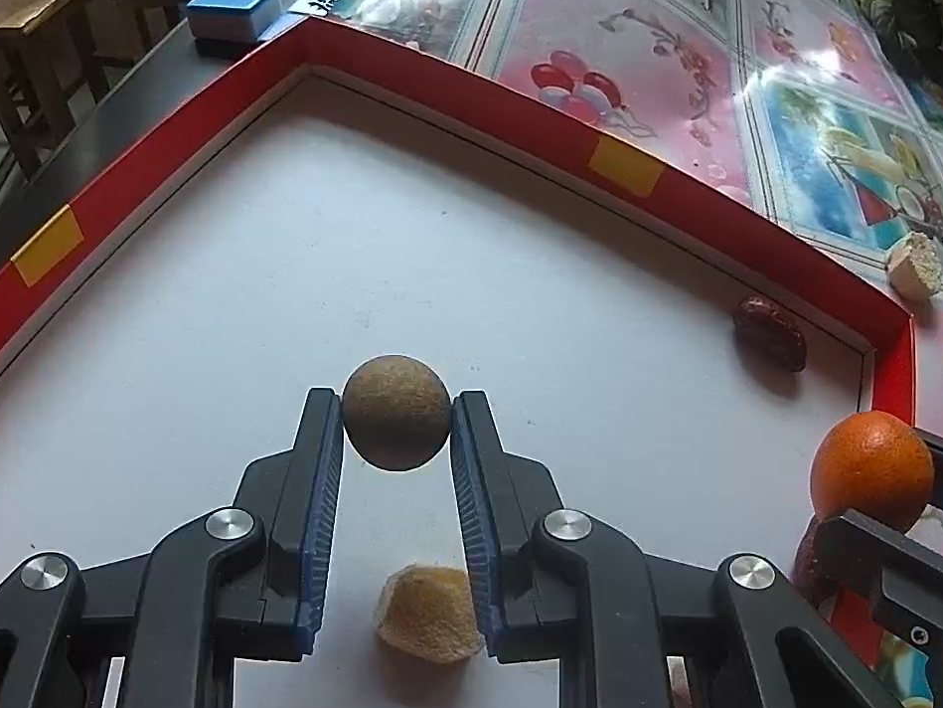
In the camera view, does sliding the orange near (872,466) away from the brown ball-shaped fruit near (392,404) mean moving it right or left?
Answer: right
Of the brown ball-shaped fruit near (392,404) and the orange near (872,466), how many sit further right in the photo than the orange near (872,466): none or one?
Answer: none
